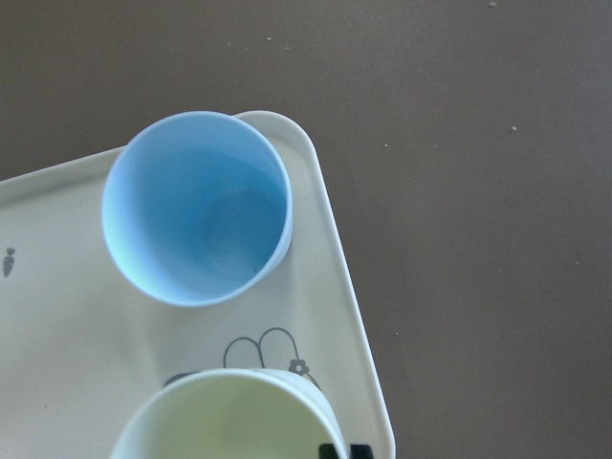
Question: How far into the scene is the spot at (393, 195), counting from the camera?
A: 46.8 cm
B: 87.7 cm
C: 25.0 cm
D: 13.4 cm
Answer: C

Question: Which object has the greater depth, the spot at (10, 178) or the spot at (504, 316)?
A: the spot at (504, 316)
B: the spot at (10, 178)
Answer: B

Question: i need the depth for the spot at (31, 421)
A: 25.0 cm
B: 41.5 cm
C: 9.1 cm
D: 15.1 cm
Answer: A

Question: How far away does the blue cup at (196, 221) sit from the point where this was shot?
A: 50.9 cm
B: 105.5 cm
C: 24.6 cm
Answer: C

